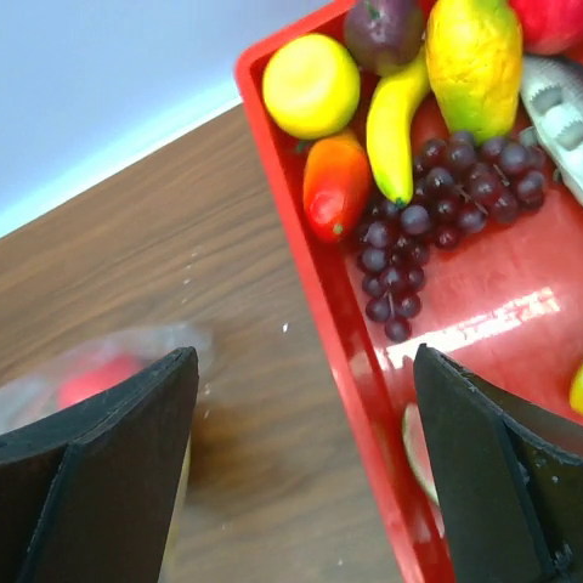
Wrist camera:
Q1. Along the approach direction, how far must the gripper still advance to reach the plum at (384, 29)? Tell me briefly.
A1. 25.8 cm or so.

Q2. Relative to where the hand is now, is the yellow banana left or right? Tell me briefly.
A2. My answer: right.

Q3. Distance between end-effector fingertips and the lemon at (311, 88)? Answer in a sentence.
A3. The lemon at (311, 88) is 25.3 cm away.

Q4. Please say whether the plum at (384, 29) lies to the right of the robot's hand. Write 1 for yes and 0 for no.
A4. 1

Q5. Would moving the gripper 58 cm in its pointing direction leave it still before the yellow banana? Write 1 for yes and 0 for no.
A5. 0

